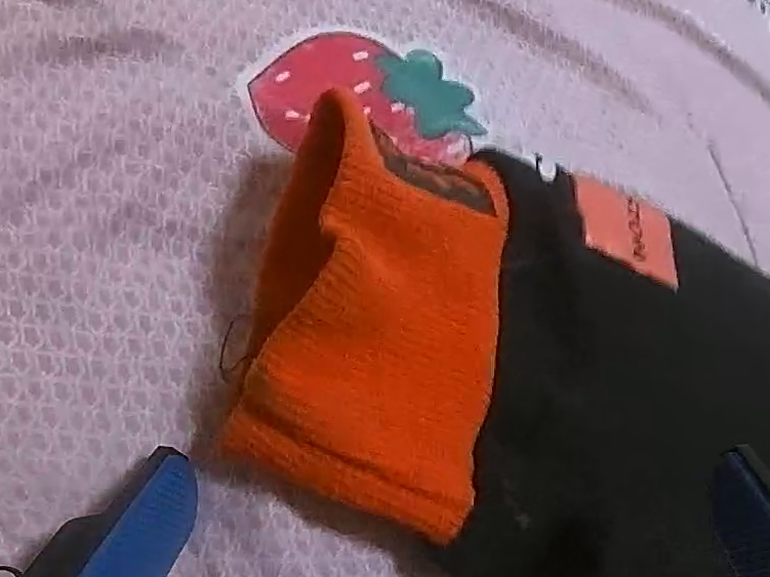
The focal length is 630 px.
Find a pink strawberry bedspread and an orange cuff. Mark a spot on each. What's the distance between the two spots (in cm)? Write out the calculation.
Pink strawberry bedspread: at (30, 39), depth ≈ 11.8 cm
Orange cuff: at (377, 289), depth ≈ 11.7 cm
Gap across the image ≈ 10.4 cm
Depth gap = 11.8 − 11.7 = 0.1 cm
Straight-line distance = √(gap across the image² + depth gap²) = √(10.4² + 0.1²) = 10.4 cm
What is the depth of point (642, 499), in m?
0.143
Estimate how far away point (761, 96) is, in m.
0.297
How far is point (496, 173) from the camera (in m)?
0.154
